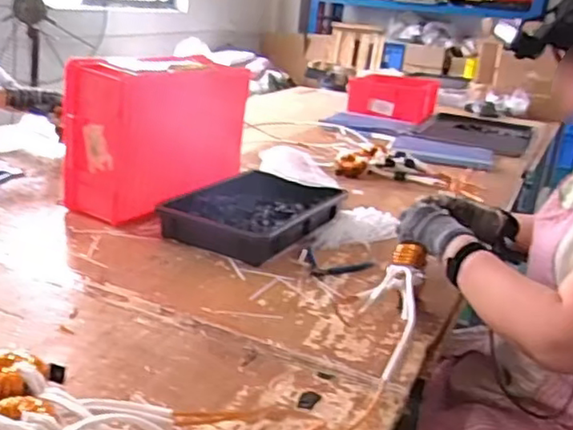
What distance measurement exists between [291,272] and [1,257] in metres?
0.47

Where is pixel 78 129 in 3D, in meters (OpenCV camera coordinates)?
(-0.380, -0.156, 1.120)

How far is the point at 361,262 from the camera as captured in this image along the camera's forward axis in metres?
1.11

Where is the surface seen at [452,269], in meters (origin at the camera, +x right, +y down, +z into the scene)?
(0.234, 0.078, 0.899)

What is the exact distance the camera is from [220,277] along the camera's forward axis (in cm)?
99.4

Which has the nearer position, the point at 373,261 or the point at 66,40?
the point at 373,261

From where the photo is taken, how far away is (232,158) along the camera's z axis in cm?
135.7

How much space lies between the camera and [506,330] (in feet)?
2.64

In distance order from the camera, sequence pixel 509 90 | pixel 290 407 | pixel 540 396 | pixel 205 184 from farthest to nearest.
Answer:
pixel 509 90, pixel 205 184, pixel 540 396, pixel 290 407

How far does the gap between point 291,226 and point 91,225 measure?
0.37 m

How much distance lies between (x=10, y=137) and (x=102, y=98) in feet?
3.92

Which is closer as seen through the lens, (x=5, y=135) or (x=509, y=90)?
(x=5, y=135)

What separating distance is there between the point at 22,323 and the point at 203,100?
60.6 centimetres

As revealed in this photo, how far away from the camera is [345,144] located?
1741 millimetres

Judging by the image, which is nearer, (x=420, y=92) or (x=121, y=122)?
(x=121, y=122)

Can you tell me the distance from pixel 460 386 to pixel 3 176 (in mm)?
1035

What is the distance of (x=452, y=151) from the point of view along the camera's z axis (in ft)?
6.45

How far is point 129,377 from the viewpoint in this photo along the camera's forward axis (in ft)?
2.36

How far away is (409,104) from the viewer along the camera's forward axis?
238.7 cm

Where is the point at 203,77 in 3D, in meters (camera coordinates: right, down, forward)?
(-0.163, -0.272, 1.228)

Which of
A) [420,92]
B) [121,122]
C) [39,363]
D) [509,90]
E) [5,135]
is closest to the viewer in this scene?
[39,363]

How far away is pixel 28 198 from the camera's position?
125.3 centimetres

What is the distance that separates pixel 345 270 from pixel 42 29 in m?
2.03
